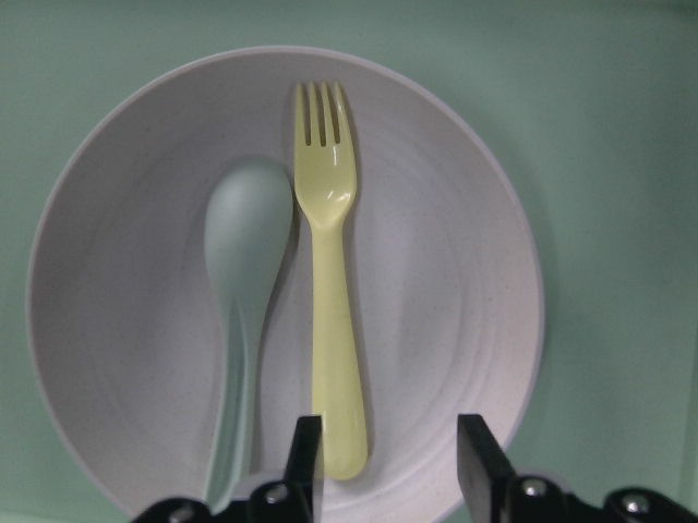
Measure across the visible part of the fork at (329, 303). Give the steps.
Actual size ≈ 15.4 cm
Opposite edges: (321, 84), (337, 478)
Apparent size = √((337 - 321)² + (478 - 84)²) = 394 px
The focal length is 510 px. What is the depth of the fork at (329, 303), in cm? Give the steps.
Depth = focal length · actual size / apparent size = 510 · 15.4 / 394 = 19.9 cm
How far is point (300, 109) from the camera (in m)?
0.196
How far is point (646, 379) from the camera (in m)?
0.204
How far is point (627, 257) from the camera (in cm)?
20.4
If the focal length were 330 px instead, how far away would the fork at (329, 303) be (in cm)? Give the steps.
Depth = focal length · actual size / apparent size = 330 · 15.4 / 394 = 12.9 cm
